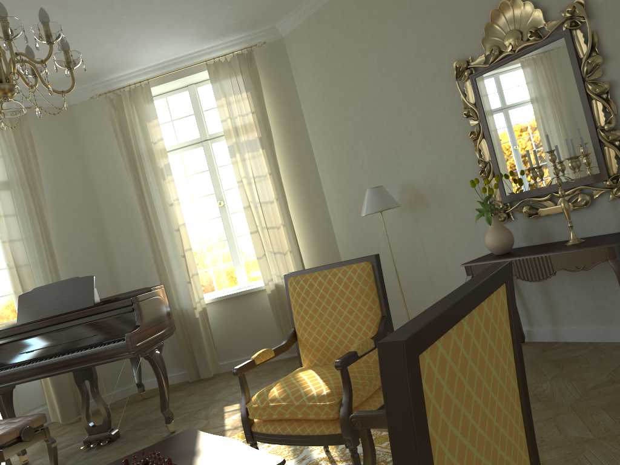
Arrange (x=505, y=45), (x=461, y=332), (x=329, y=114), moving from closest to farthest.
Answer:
(x=461, y=332), (x=505, y=45), (x=329, y=114)

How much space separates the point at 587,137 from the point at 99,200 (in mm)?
5157

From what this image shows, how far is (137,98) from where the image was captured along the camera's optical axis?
6077 mm

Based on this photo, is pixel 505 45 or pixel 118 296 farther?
pixel 118 296

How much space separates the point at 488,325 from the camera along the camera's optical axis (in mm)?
1180

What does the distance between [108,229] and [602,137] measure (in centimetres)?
519

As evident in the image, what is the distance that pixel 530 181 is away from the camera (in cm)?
401

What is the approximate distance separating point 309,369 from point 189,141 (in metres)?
4.31

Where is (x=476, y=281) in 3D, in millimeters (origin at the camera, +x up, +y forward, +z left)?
(-106, 1155, -358)

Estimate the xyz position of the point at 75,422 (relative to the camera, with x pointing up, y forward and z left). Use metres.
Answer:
(-1.99, 5.62, 2.45)

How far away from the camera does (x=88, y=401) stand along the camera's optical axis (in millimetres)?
4647

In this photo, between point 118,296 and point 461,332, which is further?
point 118,296

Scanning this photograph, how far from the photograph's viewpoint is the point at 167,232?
6082 mm

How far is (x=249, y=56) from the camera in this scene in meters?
5.90

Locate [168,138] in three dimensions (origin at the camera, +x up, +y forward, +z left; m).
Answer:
(1.14, 6.55, 1.73)

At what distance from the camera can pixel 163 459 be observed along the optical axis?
2152mm

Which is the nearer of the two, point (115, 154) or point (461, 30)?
point (461, 30)

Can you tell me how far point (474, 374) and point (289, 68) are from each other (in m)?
5.39

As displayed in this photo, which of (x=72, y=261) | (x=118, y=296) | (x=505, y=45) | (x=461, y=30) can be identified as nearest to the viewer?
(x=505, y=45)

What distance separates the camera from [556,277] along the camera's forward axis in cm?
406

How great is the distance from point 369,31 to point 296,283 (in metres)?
2.93

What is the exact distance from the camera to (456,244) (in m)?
4.72

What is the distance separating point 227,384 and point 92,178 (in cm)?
292
